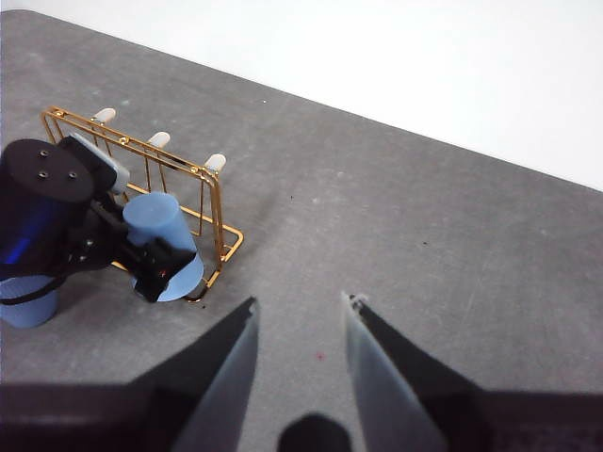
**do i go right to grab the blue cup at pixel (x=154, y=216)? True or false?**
False.

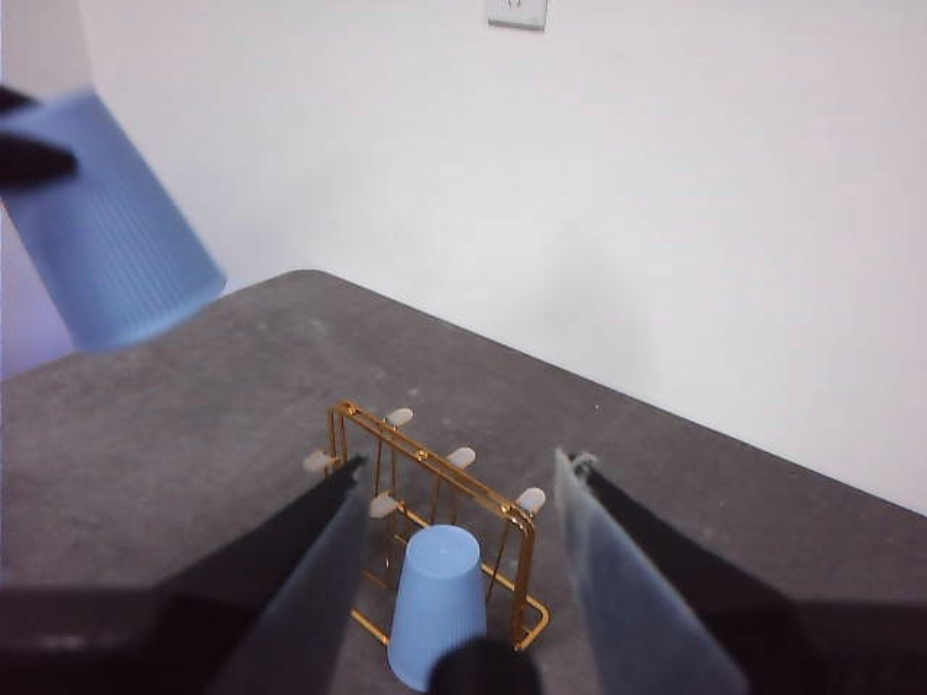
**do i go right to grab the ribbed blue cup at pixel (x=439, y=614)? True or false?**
False.

